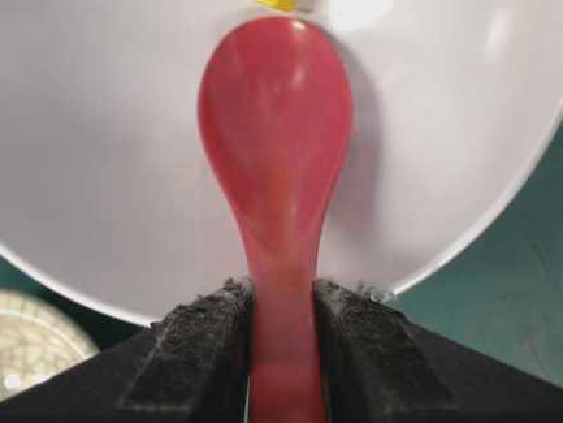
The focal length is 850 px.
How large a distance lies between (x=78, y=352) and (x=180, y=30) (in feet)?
0.316

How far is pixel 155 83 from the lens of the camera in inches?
9.62

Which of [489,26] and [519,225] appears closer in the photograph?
[489,26]

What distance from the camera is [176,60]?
24.5 centimetres

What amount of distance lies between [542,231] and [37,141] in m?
0.146

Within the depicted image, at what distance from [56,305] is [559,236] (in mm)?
161

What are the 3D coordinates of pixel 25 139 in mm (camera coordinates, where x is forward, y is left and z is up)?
(220, 66, 18)

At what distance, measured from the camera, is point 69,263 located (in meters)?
0.204

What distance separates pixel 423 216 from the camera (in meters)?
0.199

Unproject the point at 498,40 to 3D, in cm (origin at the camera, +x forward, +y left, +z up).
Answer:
(20.1, -5.1, 4.0)

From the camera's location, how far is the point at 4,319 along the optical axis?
0.685 ft

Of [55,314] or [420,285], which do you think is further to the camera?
[420,285]

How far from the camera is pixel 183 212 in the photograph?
0.747ft

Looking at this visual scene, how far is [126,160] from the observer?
23.3 cm

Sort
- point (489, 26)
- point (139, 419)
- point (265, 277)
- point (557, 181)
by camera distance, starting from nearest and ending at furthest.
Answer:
point (139, 419), point (265, 277), point (489, 26), point (557, 181)

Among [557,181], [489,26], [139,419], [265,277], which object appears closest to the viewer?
[139,419]

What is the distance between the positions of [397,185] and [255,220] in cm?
5.2

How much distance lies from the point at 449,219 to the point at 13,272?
6.13 inches

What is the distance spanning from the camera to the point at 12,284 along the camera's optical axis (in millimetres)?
281

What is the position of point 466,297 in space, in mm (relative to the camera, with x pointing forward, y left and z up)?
(259, -57, -26)

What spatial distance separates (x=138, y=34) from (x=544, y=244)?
13.3 cm

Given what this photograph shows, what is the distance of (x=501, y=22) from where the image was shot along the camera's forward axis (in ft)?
0.658
